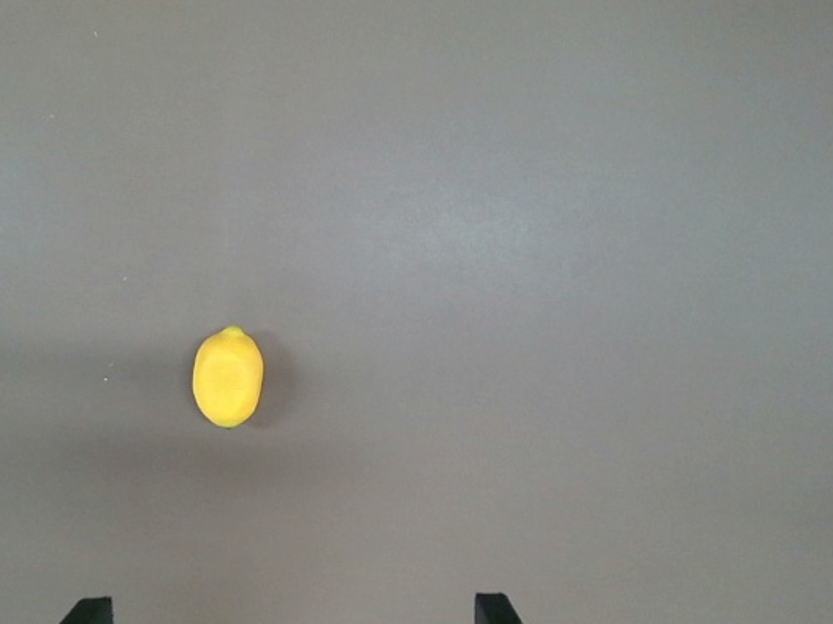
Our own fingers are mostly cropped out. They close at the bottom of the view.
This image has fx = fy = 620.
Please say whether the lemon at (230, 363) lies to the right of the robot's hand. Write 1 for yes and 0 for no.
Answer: 0
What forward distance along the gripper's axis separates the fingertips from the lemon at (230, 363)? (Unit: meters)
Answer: Roughly 0.377 m
